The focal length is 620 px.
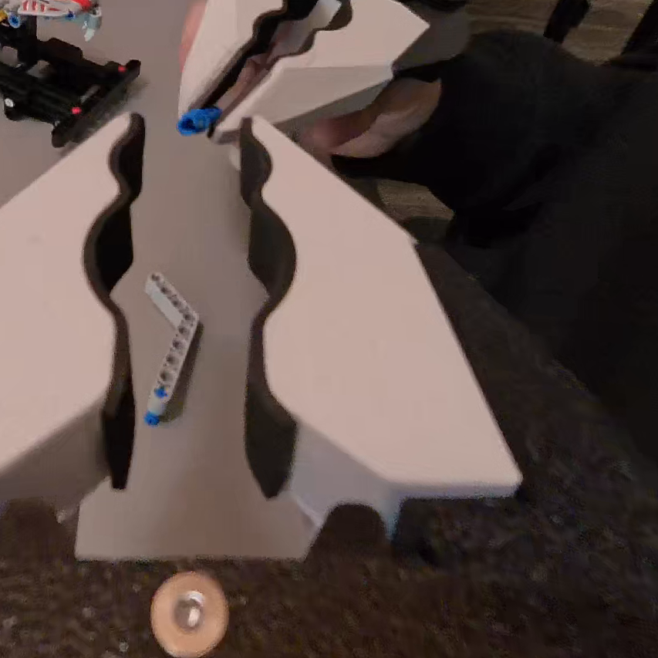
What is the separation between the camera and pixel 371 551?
6.6cm

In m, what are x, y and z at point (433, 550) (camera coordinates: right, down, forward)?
(0.009, 0.019, 0.068)

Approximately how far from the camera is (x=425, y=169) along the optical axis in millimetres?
334

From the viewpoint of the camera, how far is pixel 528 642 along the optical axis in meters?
0.06

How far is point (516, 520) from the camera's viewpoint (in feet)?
0.24

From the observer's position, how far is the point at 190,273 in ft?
0.89

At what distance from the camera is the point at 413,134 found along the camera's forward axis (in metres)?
0.31

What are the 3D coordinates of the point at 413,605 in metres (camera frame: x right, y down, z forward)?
(0.006, 0.021, 0.060)

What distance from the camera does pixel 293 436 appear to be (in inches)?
2.95

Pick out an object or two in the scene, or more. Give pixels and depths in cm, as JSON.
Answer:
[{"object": "blue pin", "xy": [195, 119], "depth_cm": 14.1}, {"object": "light grey angled beam", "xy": [178, 352], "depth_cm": 23.7}]

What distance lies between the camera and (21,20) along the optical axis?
270 millimetres
